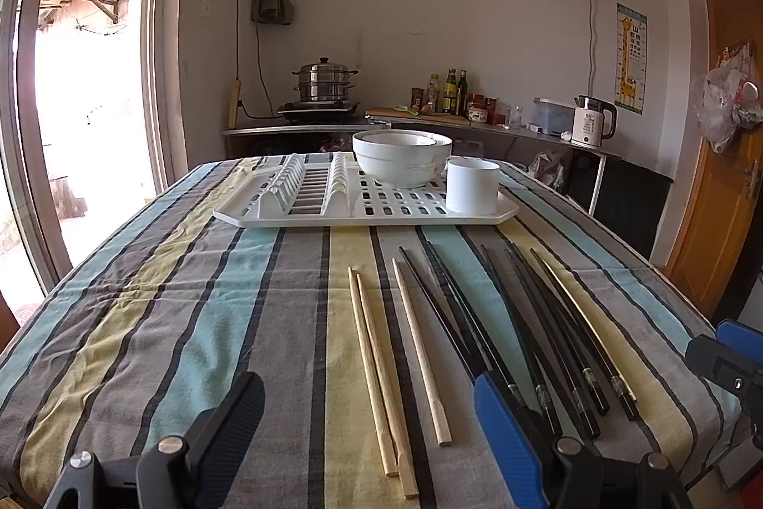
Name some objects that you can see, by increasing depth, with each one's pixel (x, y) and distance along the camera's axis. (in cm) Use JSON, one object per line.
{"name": "wooden chopstick", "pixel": [389, 461], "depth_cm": 14.8}
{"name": "black chopstick", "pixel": [591, 429], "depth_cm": 15.6}
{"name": "wooden chopstick", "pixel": [440, 424], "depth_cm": 16.6}
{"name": "black chopstick", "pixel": [622, 391], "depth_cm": 17.6}
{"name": "wooden chopstick", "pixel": [393, 406], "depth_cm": 17.7}
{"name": "black chopstick", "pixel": [536, 360], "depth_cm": 20.8}
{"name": "white cup", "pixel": [472, 184], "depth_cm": 37.8}
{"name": "white bowl", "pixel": [396, 159], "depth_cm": 44.6}
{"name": "white dish rack", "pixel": [294, 193], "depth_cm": 46.1}
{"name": "white electric kettle", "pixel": [589, 121], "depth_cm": 110.9}
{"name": "plastic storage container", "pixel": [552, 117], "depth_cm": 131.9}
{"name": "plastic bag", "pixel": [547, 167], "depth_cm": 148.4}
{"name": "glass bottle", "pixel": [449, 101], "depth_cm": 150.5}

